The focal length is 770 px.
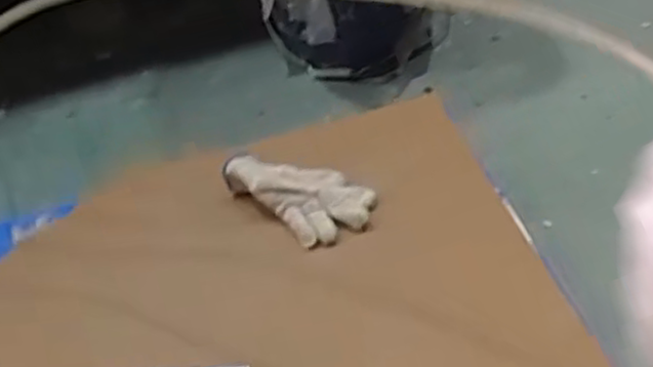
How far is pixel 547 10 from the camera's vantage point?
584mm

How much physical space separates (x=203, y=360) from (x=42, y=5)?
1.381 ft

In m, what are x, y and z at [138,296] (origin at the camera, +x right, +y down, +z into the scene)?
(-0.220, 0.133, 0.900)

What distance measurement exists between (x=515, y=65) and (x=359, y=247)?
1.923 ft

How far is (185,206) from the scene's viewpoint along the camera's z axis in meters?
0.970

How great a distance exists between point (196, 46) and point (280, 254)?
720 millimetres

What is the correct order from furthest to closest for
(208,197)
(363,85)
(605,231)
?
(363,85) → (605,231) → (208,197)

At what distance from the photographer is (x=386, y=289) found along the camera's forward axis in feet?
2.986

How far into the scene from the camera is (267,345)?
844 millimetres

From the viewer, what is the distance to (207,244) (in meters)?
0.938

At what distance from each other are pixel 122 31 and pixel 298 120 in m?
0.366

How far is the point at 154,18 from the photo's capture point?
1406mm

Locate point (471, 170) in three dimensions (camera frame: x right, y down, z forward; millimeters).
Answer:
(189, -17, 1021)

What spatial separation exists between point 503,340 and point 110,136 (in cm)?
82.1

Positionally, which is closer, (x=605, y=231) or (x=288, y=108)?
(x=605, y=231)

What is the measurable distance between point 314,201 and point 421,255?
0.490 ft

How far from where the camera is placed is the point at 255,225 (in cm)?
95.9

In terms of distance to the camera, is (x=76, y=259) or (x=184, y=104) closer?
(x=76, y=259)

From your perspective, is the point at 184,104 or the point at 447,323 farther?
the point at 184,104

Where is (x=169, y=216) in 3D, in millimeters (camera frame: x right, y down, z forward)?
(-196, 42, 959)

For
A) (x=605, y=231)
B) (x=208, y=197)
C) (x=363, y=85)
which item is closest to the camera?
(x=208, y=197)

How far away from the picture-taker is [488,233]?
37.36 inches

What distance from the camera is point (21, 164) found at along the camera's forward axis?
1358 millimetres
